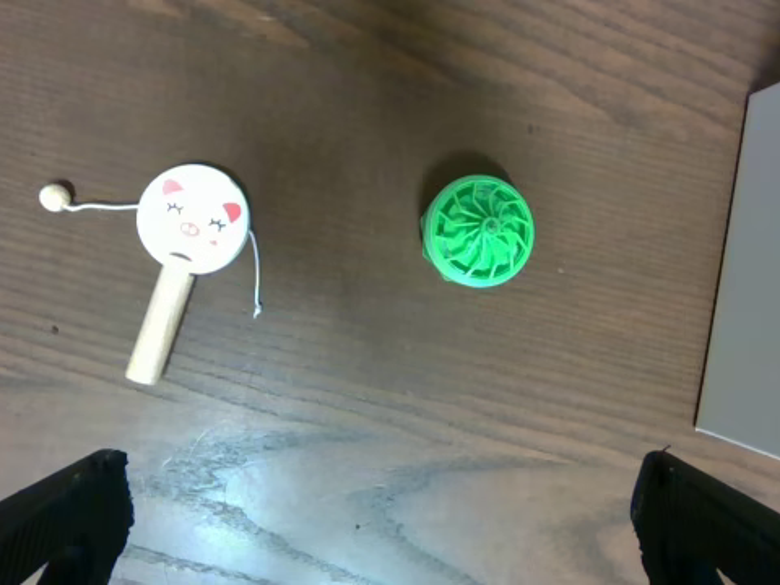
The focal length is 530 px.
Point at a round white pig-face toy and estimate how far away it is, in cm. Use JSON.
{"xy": [192, 213], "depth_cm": 24.0}
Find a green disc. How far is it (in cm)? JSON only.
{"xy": [476, 220], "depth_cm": 23.9}
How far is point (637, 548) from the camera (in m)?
0.282
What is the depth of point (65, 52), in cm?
24.2
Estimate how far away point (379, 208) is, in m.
0.262
